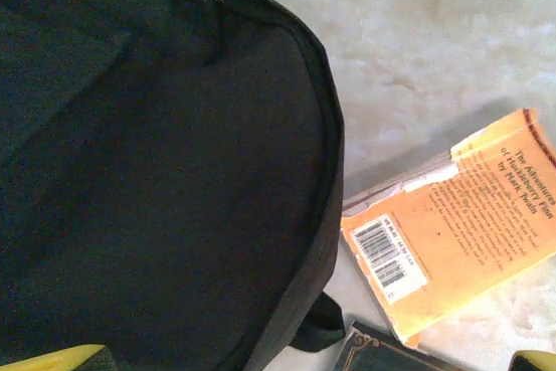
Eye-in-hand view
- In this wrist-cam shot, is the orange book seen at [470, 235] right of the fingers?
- yes
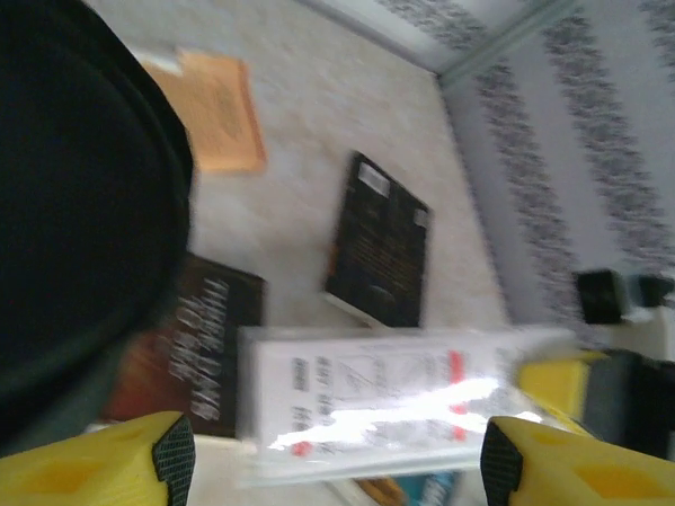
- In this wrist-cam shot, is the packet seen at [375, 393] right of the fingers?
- yes
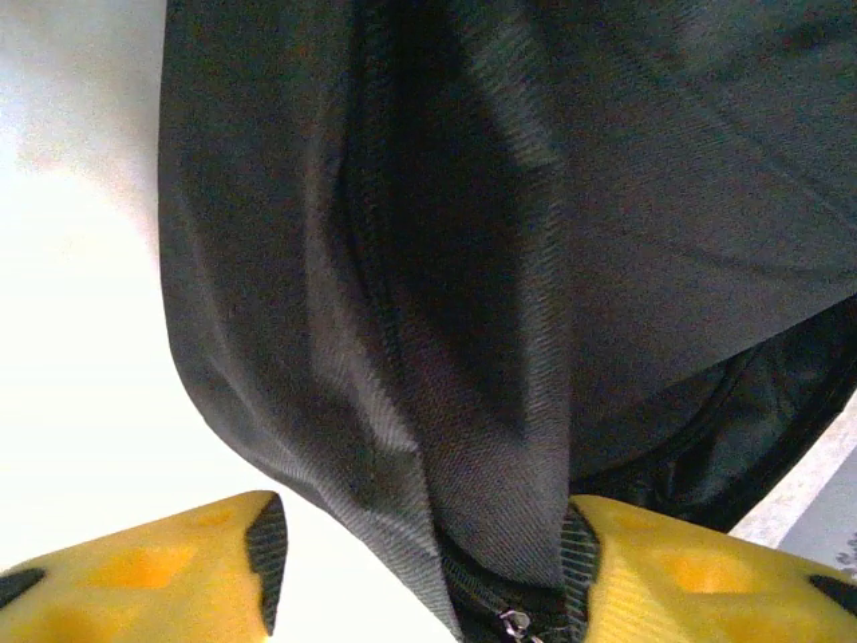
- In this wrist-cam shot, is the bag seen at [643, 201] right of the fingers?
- yes
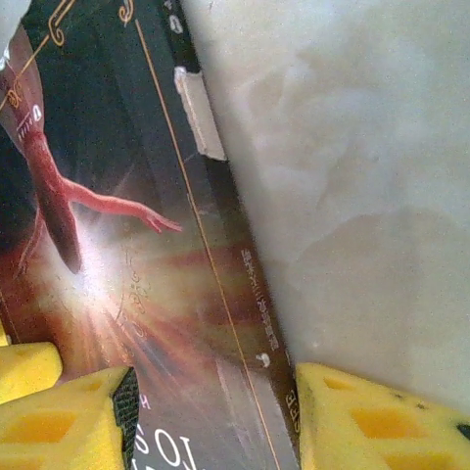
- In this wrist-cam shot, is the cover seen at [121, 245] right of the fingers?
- no
